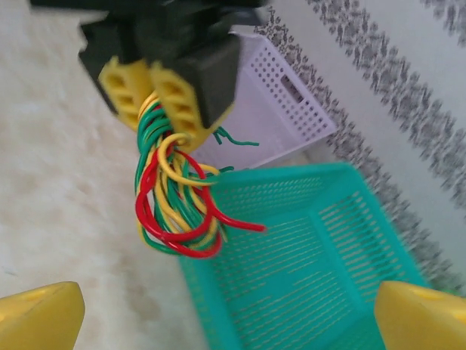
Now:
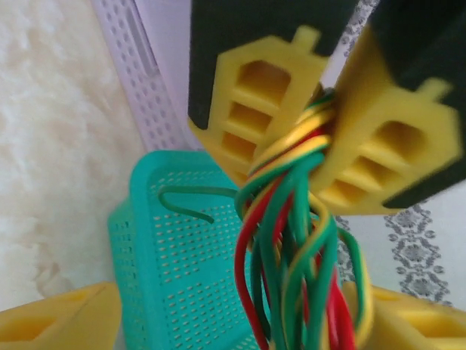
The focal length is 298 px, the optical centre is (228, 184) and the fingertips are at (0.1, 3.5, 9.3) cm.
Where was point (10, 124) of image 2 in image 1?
[94, 190]
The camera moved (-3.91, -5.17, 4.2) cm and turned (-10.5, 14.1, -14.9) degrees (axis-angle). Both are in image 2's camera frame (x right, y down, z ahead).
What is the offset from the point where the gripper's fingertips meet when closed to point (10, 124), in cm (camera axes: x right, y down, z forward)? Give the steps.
In image 1: (94, 190)
Lens distortion: small
Corrected for the turn = (94, 190) rotated by (10.5, -14.1, 14.9) degrees = (-1, 79)
Disparity in y = 79 - 124 = -45 px
Pixels from centre = 79 - 184 = -105 px
Depth = (focal length × move down - pixels from centre × move ahead) / disparity = (298 × (-5.17) - (-105) × 4.2) / (-45) = (-1540.66 - (-441)) / (-45) = -1099.66 / (-45) = 24.4 cm
Right of the camera ≈ -18.0 cm
Down from the camera ≈ -5.0 cm
Offset = (right, down, depth) - fingertips = (-18.0, -5.0, 24.4) - (0.1, 3.5, 9.3) = (-18.1, -8.5, 15.1) cm
Between the fingers? no
